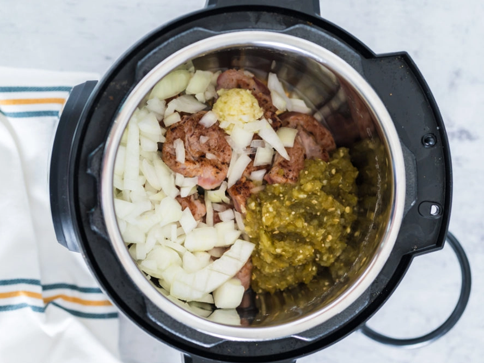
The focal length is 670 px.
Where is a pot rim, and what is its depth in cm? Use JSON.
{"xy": [280, 46], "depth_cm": 50.6}
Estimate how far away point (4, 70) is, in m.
0.625
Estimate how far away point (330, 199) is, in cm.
55.6
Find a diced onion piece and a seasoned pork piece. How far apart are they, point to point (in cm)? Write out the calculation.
Diced onion piece: pixel (212, 273), depth ~ 56.6 cm
Seasoned pork piece: pixel (198, 151), depth ~ 56.6 cm
Gap in the image plane ~ 10.3 cm
Depth gap = 56.6 - 56.6 = 0.0 cm
Total distance = sqrt(gap in the image plane**2 + depth gap**2) = sqrt(10.3**2 + 0.0**2) = 10.3 cm
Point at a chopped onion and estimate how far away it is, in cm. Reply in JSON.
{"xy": [132, 156], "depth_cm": 54.6}
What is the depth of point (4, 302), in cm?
62.6
